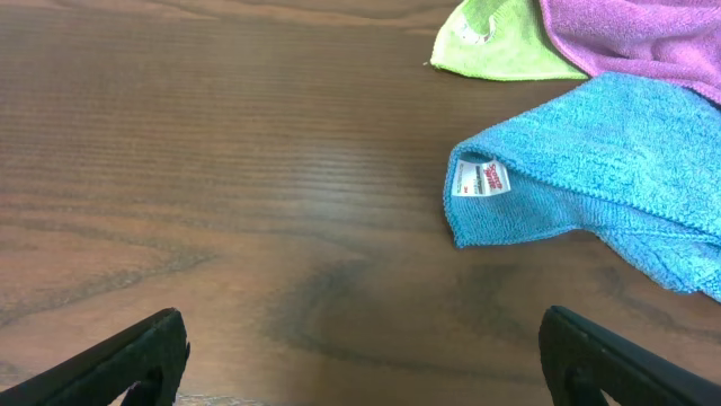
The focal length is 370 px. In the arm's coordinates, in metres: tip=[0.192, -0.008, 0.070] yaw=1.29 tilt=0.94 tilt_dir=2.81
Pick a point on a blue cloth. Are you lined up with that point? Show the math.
Blue cloth: at (610, 153)
Where the gripper would land if lowered straight down: (343, 366)
Gap right in the picture ≈ 0.139 m
Gap up in the picture ≈ 0.104 m
Picture right, in the arm's axes = (cos(yaw), sin(yaw)) = (cos(1.29), sin(1.29)) = (0.277, 0.961)
Picture up, in the arm's axes = (-sin(yaw), cos(yaw)) = (-0.961, 0.277)
Move = gap right × picture right + gap up × picture up = 0.139 × (0.277, 0.961) + 0.104 × (-0.961, 0.277) = (-0.061, 0.162) m
New position = tip + move = (0.192, -0.008) + (-0.061, 0.162) = (0.131, 0.154) m
Distance to move = √((-0.061)² + 0.162²) = 0.173 m
Lined up (within 0.02 m)? 0.173 ≥ 0.02, so no
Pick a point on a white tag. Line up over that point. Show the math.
White tag: at (479, 178)
Where the gripper would land if lowered straight down: (343, 366)
Gap right in the picture ≈ 0.072 m
Gap up in the picture ≈ 0.095 m
Picture right, in the arm's axes = (cos(yaw), sin(yaw)) = (cos(1.29), sin(1.29)) = (0.277, 0.961)
Picture up, in the arm's axes = (-sin(yaw), cos(yaw)) = (-0.961, 0.277)
Move = gap right × picture right + gap up × picture up = 0.072 × (0.277, 0.961) + 0.095 × (-0.961, 0.277) = (-0.071, 0.096) m
New position = tip + move = (0.192, -0.008) + (-0.071, 0.096) = (0.121, 0.088) m
Distance to move = √((-0.071)² + 0.096²) = 0.119 m
Lined up to begin with (within 0.02 m)? 0.119 ≥ 0.02, so no
